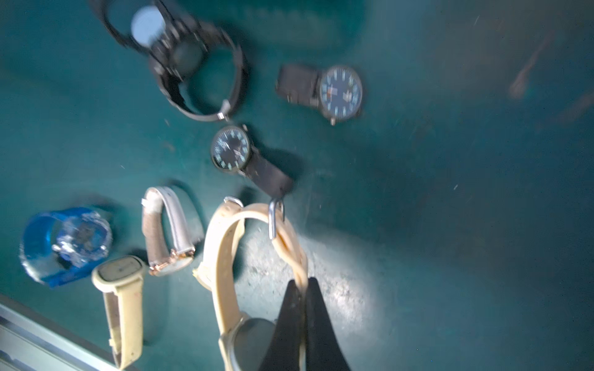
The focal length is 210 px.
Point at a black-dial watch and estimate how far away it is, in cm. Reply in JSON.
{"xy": [329, 90], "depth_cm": 17.1}
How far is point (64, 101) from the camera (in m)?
0.226
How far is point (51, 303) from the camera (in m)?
0.215
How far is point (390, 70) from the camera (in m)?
0.185
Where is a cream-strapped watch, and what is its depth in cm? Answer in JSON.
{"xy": [246, 334], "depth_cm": 10.1}
